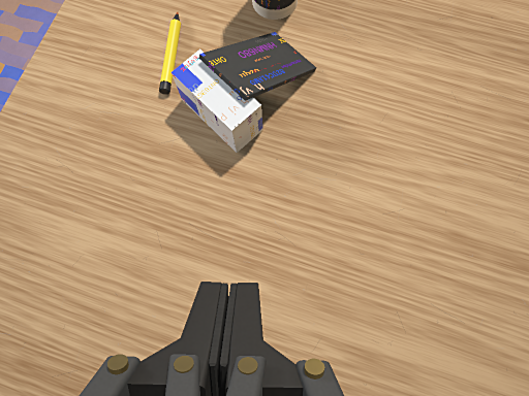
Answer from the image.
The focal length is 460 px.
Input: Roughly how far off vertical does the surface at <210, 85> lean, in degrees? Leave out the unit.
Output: 90
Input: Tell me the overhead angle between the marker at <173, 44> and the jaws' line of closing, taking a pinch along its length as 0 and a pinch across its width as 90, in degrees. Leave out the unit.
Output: 87
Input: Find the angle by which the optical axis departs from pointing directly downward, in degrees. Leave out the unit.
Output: 18
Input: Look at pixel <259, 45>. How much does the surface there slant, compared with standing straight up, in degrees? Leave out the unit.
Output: 60
